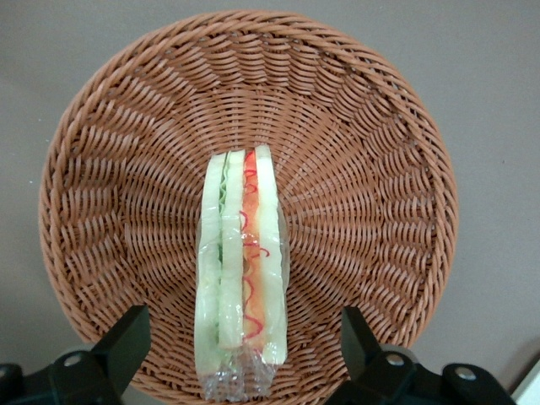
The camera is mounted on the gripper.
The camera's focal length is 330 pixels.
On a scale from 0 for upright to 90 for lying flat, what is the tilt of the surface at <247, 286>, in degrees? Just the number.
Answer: 49
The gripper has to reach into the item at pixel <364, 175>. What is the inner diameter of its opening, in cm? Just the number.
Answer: 26.5
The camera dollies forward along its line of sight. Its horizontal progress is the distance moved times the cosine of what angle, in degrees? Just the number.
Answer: 83
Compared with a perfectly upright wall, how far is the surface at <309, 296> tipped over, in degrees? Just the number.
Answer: 86
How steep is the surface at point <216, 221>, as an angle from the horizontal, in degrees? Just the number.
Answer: 43
